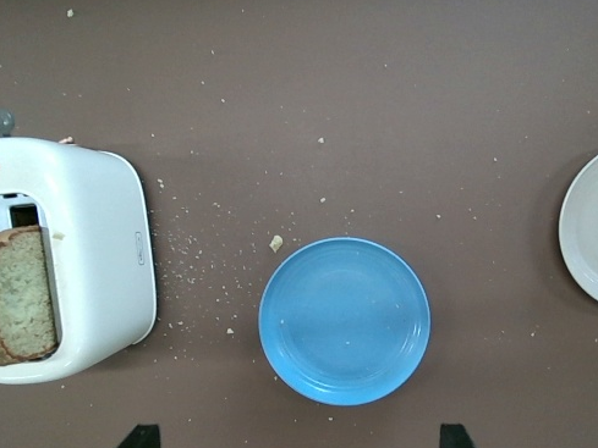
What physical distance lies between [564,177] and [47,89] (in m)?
0.618

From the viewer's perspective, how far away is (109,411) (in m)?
0.594

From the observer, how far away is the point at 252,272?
572mm

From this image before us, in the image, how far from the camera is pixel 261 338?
21.52 inches

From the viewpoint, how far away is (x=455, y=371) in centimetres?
54.8

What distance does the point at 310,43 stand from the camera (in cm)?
56.0

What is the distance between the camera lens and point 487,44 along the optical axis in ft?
1.769

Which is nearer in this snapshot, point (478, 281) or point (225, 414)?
point (478, 281)

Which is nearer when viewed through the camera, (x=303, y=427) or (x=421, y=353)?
(x=421, y=353)

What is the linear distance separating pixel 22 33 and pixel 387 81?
433 mm

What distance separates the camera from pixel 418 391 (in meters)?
0.553

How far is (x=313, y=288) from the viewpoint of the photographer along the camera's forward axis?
556 millimetres

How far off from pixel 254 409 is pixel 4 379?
26.9 cm

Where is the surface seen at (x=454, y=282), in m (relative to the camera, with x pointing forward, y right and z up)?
(0.547, 0.184, -0.069)

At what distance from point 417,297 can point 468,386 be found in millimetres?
132

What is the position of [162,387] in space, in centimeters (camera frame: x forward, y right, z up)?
(58.6, -16.9, -20.3)

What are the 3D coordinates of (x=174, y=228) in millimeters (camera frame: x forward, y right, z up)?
(581, -149, -7)

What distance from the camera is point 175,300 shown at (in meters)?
0.582

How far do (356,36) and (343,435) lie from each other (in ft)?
1.563

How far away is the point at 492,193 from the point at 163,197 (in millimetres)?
388
